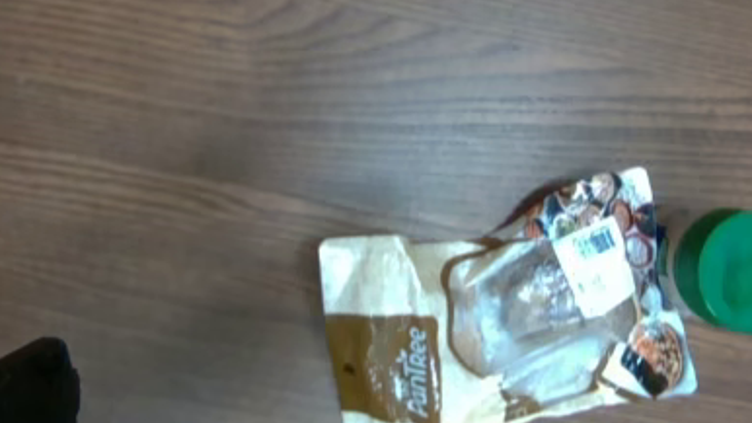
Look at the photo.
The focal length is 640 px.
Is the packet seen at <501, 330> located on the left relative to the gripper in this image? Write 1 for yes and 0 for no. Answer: 0
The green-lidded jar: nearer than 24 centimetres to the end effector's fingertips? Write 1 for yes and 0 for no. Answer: 0
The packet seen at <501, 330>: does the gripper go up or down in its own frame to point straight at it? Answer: down
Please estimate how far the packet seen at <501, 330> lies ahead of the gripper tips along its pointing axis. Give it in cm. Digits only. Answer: 22.7
